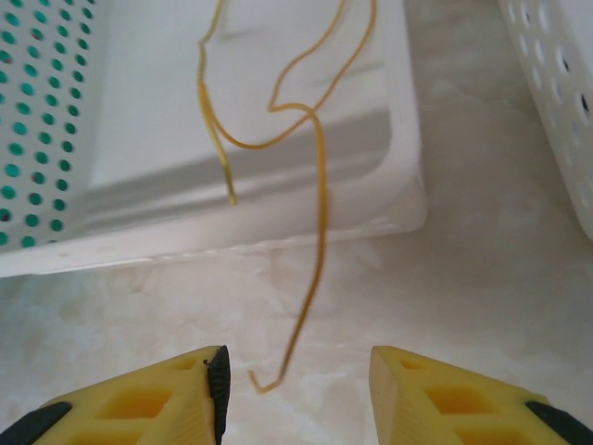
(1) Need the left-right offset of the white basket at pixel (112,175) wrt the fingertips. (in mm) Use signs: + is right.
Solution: -132
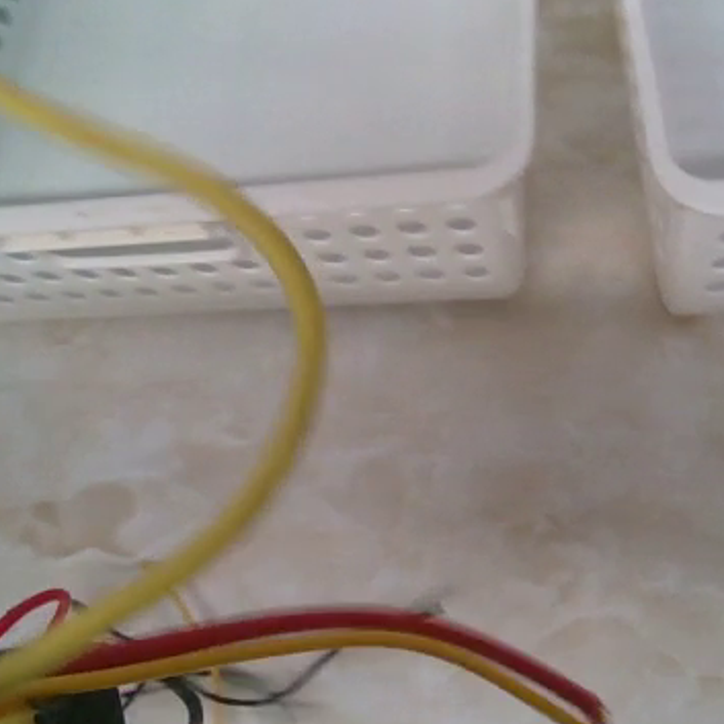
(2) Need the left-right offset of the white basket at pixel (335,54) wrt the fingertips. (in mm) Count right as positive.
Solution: -41
